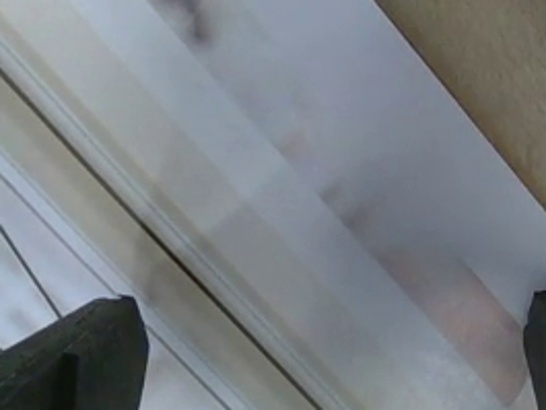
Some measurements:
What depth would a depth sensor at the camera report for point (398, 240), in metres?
0.150 m.
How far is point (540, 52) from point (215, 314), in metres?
0.073 m.
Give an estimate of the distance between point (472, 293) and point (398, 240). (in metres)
0.016 m.
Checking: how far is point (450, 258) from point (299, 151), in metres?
0.031 m.
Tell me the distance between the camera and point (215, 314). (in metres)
0.163 m.
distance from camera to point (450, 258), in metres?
0.150 m.
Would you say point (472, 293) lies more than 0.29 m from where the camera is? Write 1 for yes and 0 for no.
0
